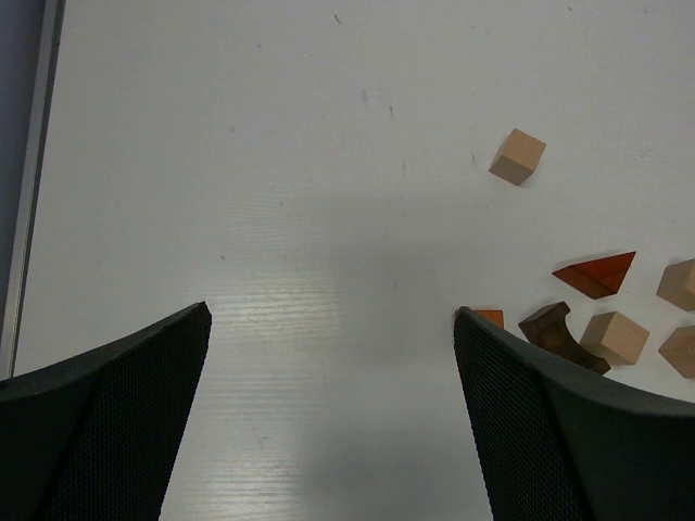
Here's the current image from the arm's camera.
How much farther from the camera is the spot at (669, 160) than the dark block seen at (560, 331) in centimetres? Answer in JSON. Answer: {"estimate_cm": 5.7}
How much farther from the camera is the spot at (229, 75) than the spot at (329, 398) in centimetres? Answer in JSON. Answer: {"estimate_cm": 6.1}
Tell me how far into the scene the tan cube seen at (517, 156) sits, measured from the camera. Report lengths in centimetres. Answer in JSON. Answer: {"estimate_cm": 35.0}
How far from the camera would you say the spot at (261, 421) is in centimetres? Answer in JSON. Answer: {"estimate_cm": 31.7}
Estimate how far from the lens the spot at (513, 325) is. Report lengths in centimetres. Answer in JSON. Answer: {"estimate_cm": 34.5}
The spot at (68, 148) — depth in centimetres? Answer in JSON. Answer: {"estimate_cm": 36.0}
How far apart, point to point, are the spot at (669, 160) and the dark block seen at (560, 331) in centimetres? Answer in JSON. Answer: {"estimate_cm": 20.7}
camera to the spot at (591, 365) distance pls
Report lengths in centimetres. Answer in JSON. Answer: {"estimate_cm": 31.5}
